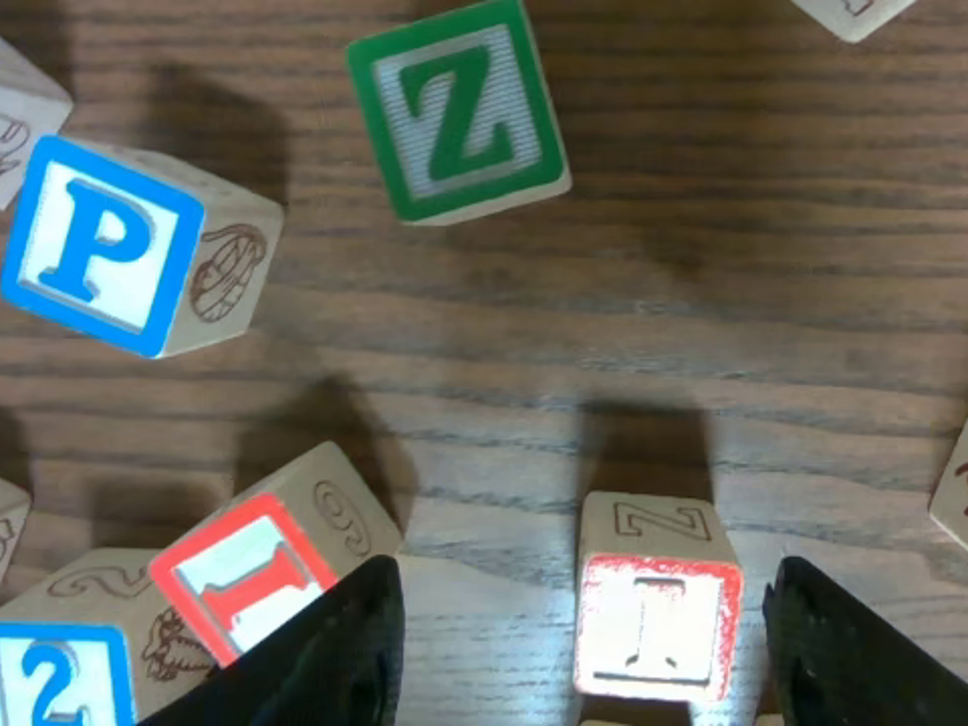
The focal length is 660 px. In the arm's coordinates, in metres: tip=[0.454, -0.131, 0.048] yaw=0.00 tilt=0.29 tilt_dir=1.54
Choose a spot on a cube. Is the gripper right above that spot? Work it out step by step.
Cube: pixel (450, 87)
Going straight down, the gripper lands at: (573, 473)
Offset right in the image: about -0.019 m
Offset up in the image: about 0.075 m
Image right, in the arm's axes = (cos(yaw), sin(yaw)) = (cos(0.00), sin(0.00)) = (1.000, 0.000)
Image up, in the arm's axes = (-sin(yaw), cos(yaw)) = (0.000, 1.000)
Move = offset right * image right + offset up * image up = -0.019 * (1.000, 0.000) + 0.075 * (0.000, 1.000) = (-0.019, 0.075) m
Target = tip + move = (0.454, -0.131) + (-0.019, 0.075) = (0.435, -0.056) m
Length of the move = sqrt((-0.019)^2 + 0.075^2) = 0.077 m
Lined up (within 0.02 m)? 0.077 >= 0.02, so no
